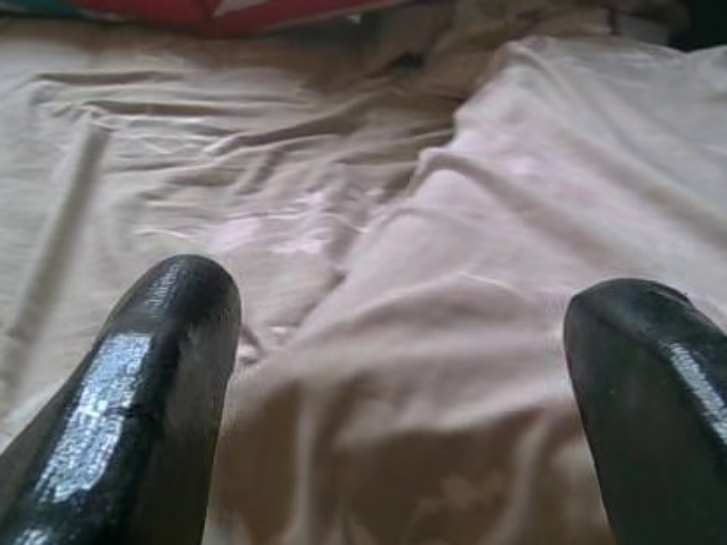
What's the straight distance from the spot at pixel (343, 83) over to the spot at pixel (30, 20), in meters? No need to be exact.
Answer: 0.41 m
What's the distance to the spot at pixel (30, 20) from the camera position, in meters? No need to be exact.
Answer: 0.84 m
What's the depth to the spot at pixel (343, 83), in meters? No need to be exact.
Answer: 0.76 m
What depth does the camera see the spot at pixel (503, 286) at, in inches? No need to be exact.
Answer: 14 in
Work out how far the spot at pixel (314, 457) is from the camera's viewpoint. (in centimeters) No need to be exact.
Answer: 31 cm
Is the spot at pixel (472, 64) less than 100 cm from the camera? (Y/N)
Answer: Y
